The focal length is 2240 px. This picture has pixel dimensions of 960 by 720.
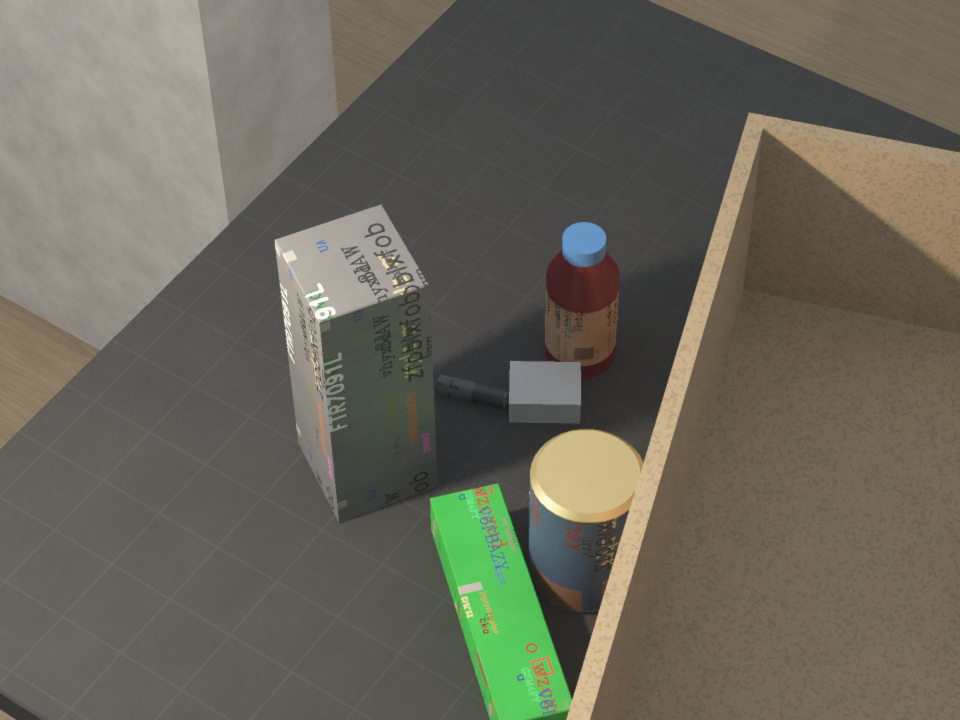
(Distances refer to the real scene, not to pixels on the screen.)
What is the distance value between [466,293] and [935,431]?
1.172ft

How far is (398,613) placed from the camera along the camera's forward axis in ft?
4.888

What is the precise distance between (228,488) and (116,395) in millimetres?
120

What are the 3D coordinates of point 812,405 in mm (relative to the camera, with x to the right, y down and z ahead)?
(237, 32, 1595)

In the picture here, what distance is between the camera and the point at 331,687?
1.454 metres

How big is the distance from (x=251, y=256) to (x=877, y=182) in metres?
0.473

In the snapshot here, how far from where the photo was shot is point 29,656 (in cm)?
147.1

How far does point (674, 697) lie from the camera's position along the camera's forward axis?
4.736ft

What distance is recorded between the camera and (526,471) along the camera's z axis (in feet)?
5.131

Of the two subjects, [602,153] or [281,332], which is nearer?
[281,332]

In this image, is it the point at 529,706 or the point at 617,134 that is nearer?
the point at 529,706

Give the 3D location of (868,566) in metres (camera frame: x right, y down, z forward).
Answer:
(0.261, 0.139, 1.507)

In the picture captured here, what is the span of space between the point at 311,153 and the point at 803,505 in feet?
1.625

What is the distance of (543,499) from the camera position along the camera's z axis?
1.415 metres

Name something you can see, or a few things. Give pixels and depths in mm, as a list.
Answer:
- bottle [582,301]: 1551 mm
- box [360,360]: 1418 mm

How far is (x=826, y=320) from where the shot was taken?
1646mm

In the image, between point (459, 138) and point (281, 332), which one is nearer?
point (281, 332)

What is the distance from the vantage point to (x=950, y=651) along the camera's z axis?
1464mm
